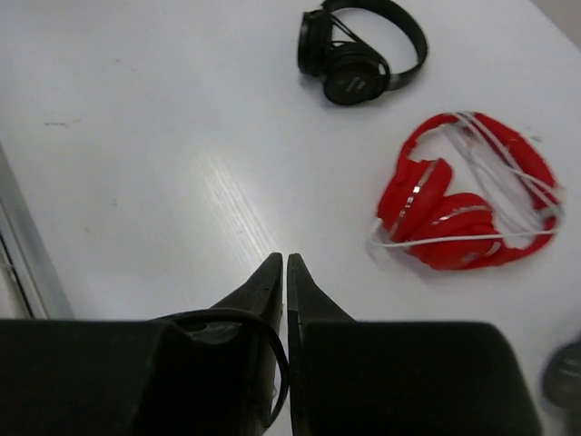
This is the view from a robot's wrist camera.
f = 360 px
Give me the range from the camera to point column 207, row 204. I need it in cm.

Approximately 38.9 cm.

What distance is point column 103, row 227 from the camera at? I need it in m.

Point column 103, row 227 sits about 0.378 m away.

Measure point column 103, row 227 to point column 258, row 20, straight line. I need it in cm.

Best guess: 32.3 cm.

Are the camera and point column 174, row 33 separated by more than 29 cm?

yes

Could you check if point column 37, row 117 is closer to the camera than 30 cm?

no

